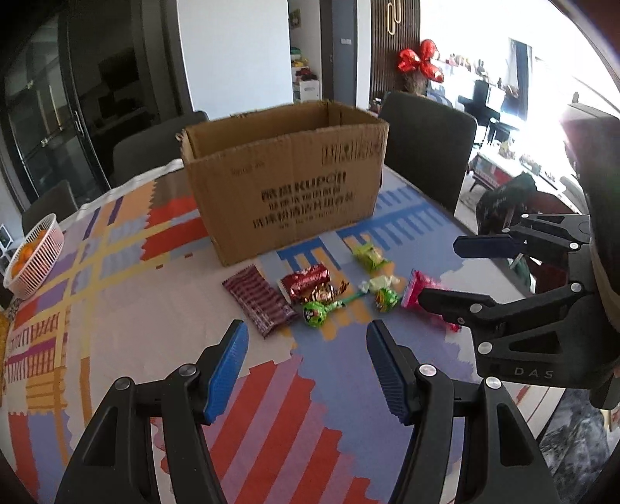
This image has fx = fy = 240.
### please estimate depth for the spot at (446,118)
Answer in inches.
About 21.8 in from the camera.

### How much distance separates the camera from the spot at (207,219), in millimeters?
Looks like 233 mm.

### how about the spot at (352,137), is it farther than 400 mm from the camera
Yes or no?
No

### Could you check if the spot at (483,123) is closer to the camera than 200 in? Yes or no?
Yes

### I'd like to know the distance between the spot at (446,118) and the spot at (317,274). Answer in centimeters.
approx 70.1 cm

